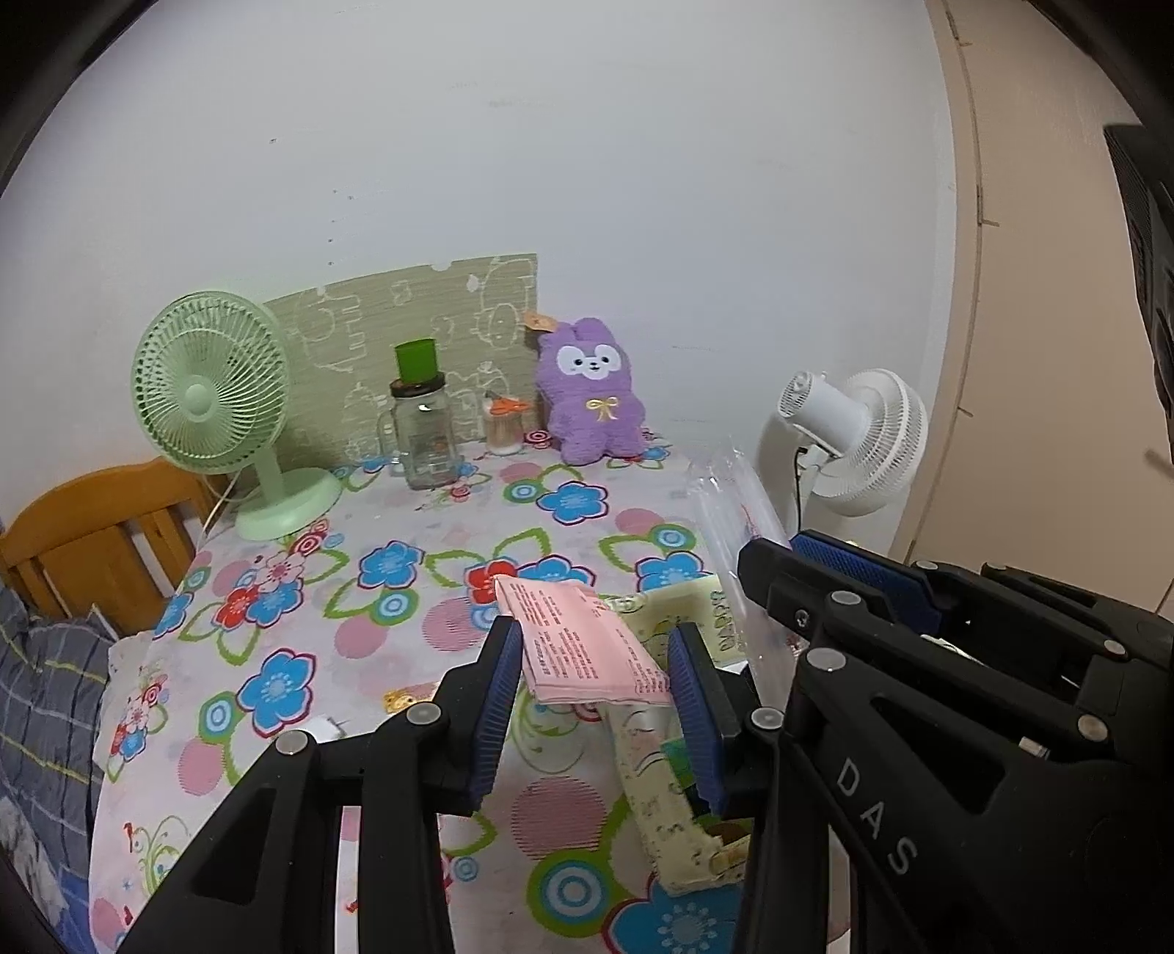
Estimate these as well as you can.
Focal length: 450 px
the purple plush bunny span across	12.0 centimetres.
camera range to the green desk fan	34.6 centimetres.
distance the green desk fan located at 230,398 to the purple plush bunny located at 585,379	44.3 centimetres.
the purple plush bunny camera distance	58.8 centimetres.
